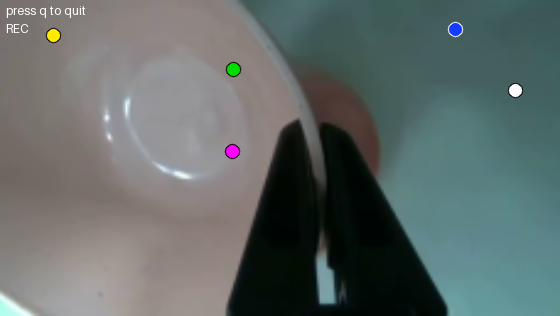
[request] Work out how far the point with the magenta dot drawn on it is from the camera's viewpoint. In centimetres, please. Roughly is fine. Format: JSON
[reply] {"estimate_cm": 16}
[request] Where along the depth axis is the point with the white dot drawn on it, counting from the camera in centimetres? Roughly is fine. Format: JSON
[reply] {"estimate_cm": 24}
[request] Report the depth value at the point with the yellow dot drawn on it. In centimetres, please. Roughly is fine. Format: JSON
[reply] {"estimate_cm": 15}
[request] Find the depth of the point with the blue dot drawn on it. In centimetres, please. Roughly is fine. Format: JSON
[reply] {"estimate_cm": 28}
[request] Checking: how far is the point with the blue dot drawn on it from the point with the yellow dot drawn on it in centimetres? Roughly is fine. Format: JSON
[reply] {"estimate_cm": 27}
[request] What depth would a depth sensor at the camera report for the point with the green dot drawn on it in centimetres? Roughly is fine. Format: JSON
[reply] {"estimate_cm": 14}
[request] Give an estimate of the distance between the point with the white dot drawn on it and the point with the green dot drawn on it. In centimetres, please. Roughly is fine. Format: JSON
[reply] {"estimate_cm": 21}
